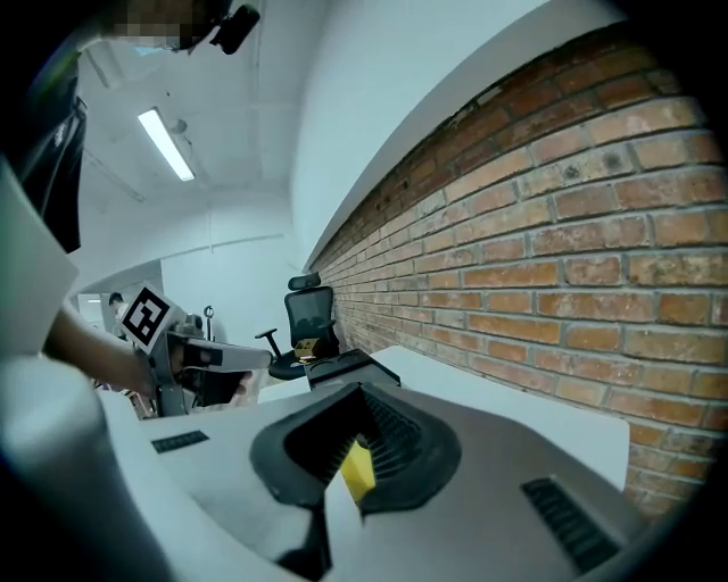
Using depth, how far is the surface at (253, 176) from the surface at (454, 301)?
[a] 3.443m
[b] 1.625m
[a] 3.443m
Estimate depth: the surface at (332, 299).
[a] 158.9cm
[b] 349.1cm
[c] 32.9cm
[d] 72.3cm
[a] 158.9cm
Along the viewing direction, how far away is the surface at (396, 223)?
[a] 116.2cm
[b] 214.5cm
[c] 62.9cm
[c] 62.9cm
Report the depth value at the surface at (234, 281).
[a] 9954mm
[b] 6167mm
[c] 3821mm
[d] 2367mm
[d] 2367mm
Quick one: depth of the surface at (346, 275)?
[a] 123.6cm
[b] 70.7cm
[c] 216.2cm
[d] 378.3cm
[a] 123.6cm
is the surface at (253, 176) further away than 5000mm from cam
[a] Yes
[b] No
[b] No
